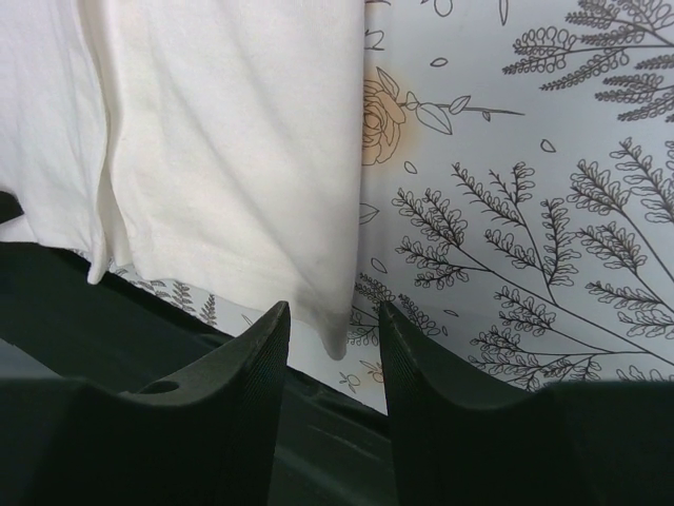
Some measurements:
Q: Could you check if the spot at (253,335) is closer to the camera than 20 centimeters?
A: Yes
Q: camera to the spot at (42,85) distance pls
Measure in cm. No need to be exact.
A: Approximately 18 centimeters
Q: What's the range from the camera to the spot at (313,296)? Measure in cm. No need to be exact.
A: Approximately 15 centimeters
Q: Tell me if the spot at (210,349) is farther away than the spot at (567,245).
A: Yes
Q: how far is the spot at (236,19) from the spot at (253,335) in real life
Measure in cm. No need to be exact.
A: Approximately 9 centimeters
